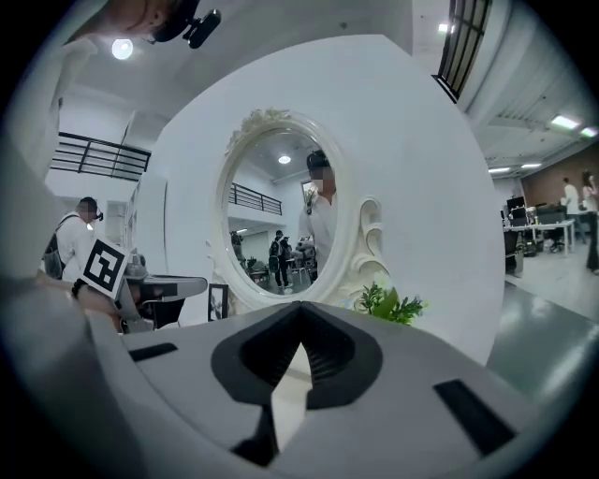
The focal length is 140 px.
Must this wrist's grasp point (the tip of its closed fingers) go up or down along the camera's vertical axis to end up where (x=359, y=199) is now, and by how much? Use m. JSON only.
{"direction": "up", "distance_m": 0.133}

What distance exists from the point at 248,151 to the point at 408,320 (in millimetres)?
691

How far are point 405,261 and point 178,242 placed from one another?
1155 mm

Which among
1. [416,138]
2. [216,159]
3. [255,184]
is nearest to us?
[416,138]

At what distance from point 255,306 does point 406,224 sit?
19.14 inches

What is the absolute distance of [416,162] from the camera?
0.276m

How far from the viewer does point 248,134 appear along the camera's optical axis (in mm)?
454

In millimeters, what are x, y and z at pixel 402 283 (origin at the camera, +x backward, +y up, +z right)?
(-277, -111, 228)

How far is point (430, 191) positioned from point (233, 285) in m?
0.651

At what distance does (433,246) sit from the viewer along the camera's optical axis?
0.853 ft

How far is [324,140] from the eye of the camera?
0.340 metres

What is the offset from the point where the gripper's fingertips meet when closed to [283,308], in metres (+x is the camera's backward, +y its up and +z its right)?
(0.011, 0.000, -0.008)

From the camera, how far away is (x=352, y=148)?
32.8 centimetres

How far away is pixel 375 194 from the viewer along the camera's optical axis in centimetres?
30.7

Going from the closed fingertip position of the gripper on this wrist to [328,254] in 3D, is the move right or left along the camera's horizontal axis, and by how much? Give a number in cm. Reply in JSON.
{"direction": "right", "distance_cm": 7.3}

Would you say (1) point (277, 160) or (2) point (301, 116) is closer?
(2) point (301, 116)

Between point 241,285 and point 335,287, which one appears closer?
point 335,287

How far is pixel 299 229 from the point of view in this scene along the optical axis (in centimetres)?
41.4

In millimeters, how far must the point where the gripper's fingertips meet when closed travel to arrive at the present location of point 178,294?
183

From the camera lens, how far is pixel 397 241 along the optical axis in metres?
0.288

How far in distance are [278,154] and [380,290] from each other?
0.493m

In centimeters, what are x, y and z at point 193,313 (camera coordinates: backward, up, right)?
(-72.9, -52.8, -73.4)

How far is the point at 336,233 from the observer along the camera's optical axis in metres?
0.334

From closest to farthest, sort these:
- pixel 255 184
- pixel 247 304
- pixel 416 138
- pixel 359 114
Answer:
pixel 416 138 < pixel 359 114 < pixel 247 304 < pixel 255 184

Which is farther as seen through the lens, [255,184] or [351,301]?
[255,184]

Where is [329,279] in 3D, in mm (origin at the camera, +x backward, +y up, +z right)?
(-325, -106, 63)

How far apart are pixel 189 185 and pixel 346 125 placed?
0.893 metres
